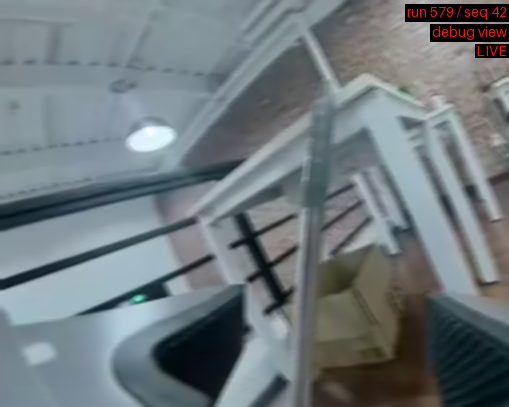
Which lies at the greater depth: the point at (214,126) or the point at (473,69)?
The point at (214,126).
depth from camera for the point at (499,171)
Around 4.1 ft.
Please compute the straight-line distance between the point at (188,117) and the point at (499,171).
Around 14.5 ft.
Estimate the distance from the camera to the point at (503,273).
Around 1.9 ft.
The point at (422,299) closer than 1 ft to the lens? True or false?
False.
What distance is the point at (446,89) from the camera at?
Around 4.6 ft.
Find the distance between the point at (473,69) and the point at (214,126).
Around 11.0 ft.
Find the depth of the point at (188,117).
Around 13.7 ft.
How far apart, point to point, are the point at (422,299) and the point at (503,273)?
Around 1.1 ft.
